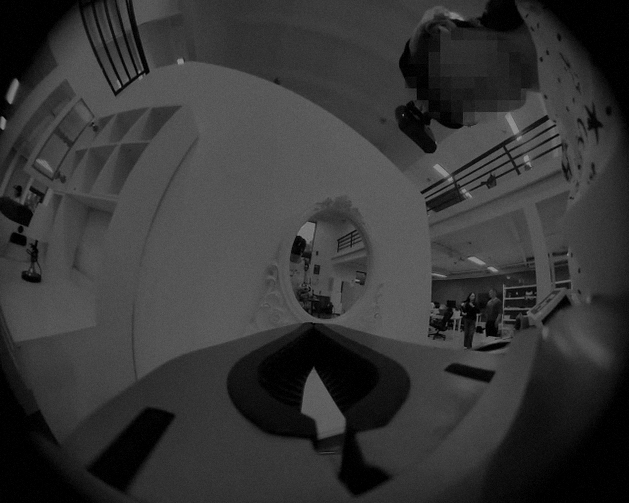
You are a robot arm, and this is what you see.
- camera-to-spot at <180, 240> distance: 58 centimeters.
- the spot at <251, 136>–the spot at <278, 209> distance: 58 centimeters.
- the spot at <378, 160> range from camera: 106 centimeters.
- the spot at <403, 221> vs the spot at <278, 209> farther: The spot at <403, 221>.
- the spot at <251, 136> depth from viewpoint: 77 centimeters.
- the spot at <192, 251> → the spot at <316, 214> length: 65 centimeters.
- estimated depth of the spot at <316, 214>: 76 centimeters.
